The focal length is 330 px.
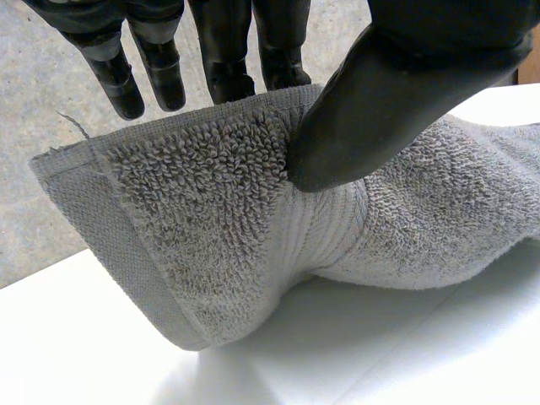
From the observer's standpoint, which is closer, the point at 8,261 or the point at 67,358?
the point at 67,358

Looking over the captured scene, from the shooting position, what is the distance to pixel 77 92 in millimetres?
564

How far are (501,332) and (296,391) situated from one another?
0.481 ft

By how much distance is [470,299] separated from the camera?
0.256 m

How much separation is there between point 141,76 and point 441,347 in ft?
2.047

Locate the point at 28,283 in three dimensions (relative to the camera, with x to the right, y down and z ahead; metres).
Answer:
(-0.397, 0.129, 0.537)

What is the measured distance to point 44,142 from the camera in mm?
554

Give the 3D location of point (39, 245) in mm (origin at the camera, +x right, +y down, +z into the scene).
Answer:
(-408, 70, 578)

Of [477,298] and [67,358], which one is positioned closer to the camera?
[477,298]

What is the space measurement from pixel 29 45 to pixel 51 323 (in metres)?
0.430

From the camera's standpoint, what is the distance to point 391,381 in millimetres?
216

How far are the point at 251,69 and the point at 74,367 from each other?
2.049ft

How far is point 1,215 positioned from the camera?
0.543 metres

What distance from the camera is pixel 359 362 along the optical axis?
0.233m

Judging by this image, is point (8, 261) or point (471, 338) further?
point (8, 261)

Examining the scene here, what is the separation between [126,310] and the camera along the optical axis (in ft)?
1.236

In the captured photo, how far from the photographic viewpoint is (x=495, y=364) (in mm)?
208
